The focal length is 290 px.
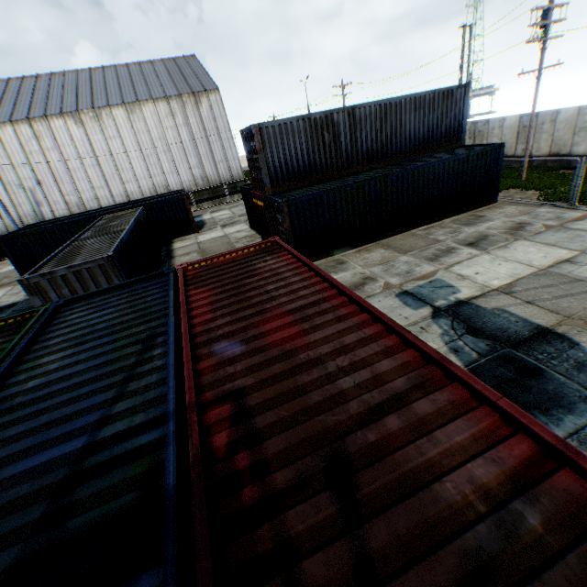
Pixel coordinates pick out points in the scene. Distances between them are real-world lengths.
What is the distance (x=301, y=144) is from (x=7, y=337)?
12.8 meters

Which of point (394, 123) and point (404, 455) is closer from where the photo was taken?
point (404, 455)

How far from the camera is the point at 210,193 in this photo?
1358 inches

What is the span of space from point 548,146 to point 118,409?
1132 inches

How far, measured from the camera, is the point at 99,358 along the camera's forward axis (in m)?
4.26

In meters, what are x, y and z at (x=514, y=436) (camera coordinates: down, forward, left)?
(1.08, 2.22, -1.67)

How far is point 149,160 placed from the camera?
105 ft

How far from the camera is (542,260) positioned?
994 centimetres

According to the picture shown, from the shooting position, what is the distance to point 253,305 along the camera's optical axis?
15.9ft

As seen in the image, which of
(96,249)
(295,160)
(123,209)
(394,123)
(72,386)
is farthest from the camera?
(123,209)

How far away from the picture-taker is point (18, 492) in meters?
2.58

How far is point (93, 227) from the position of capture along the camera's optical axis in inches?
627

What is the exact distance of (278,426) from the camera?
8.88ft

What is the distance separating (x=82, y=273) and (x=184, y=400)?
798 centimetres

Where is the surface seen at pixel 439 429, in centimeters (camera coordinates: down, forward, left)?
(110, 237, -118)

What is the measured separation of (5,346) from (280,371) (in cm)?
528

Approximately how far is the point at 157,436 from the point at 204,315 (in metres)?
2.28

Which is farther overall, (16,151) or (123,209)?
(16,151)

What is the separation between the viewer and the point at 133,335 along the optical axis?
4711mm

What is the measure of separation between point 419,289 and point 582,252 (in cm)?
571

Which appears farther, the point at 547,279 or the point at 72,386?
the point at 547,279

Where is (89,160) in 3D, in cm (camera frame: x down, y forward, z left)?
(-1370, 3034, 2110)

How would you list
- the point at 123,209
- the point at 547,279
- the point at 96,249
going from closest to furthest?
1. the point at 547,279
2. the point at 96,249
3. the point at 123,209
